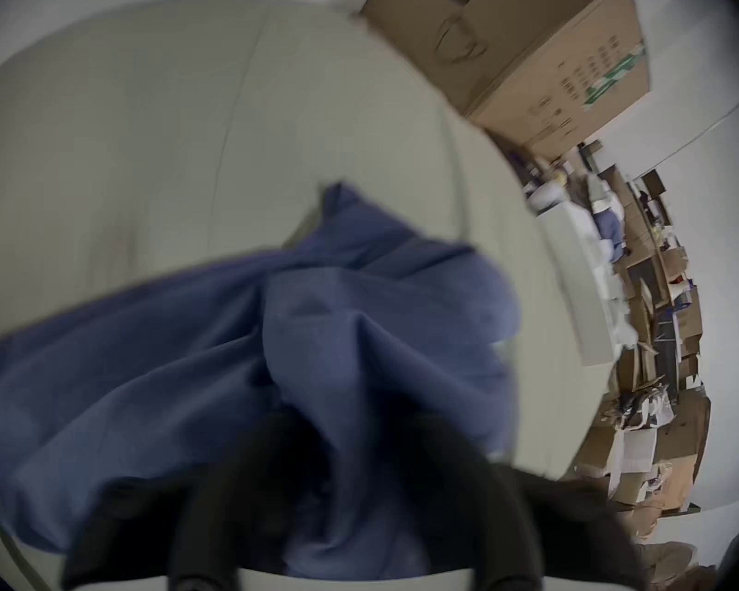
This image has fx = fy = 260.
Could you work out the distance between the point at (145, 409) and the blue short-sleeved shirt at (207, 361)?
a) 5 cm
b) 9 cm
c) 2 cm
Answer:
a) 5 cm
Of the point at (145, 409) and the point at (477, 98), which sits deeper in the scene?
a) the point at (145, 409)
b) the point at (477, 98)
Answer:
b) the point at (477, 98)
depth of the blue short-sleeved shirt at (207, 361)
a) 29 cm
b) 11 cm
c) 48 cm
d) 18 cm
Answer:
b) 11 cm
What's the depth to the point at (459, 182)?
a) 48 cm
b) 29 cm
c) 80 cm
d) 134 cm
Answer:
b) 29 cm
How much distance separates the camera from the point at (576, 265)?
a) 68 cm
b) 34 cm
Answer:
b) 34 cm
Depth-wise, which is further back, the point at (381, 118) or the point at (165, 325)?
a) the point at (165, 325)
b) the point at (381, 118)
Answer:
b) the point at (381, 118)
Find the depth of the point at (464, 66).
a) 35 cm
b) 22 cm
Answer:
a) 35 cm
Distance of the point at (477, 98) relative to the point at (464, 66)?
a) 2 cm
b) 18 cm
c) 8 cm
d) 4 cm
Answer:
c) 8 cm
